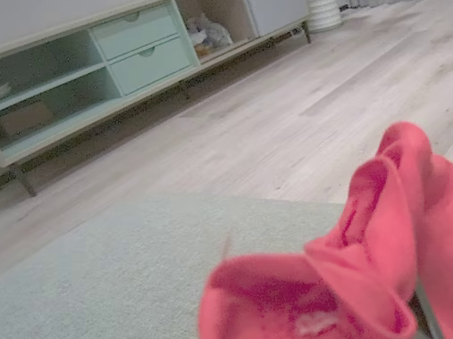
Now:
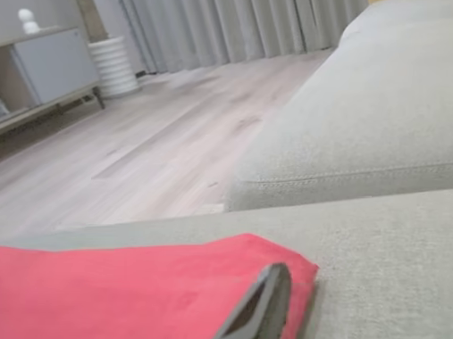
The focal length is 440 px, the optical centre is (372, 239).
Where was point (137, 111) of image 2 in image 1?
[339, 47]
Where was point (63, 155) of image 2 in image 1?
[274, 88]
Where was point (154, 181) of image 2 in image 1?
[354, 124]
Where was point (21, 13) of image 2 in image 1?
out of view
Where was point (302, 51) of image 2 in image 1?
out of view
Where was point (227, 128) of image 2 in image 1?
[428, 72]
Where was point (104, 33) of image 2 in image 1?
out of view
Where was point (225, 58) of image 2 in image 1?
out of view
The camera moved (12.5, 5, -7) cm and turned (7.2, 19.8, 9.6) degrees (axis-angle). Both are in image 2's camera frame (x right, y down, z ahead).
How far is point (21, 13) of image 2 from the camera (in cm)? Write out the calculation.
In image 1: out of view, so can't triangulate
Estimated depth ≈ 236.6 cm
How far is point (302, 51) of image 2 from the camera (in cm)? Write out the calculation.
In image 1: out of view, so can't triangulate
Estimated depth ≈ 343.0 cm
